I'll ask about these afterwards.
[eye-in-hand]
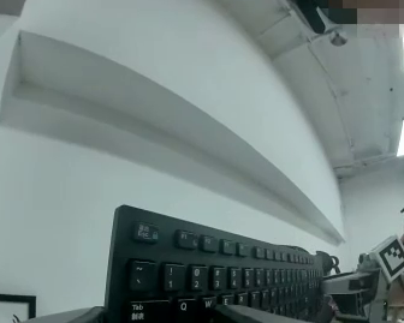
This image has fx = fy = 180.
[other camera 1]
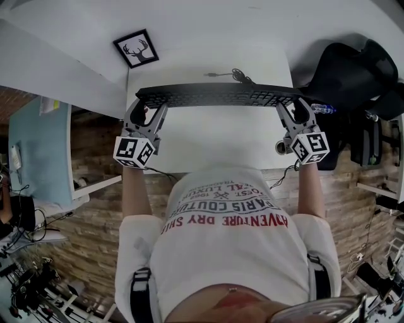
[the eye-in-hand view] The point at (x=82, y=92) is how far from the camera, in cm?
I'd estimate 44.4cm.
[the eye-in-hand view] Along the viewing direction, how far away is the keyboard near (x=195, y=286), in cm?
Roughly 8.2cm.
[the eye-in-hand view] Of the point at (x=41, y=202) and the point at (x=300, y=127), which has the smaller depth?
That would be the point at (x=41, y=202).
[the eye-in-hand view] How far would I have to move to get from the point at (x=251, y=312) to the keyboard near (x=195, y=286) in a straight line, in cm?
They're about 3.3cm apart.
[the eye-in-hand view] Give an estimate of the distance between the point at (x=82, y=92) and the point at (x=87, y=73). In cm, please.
They're about 7.3cm apart.
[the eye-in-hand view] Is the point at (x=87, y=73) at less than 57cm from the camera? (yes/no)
Yes.
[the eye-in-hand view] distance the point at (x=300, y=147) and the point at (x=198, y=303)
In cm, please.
About 146.3cm apart.
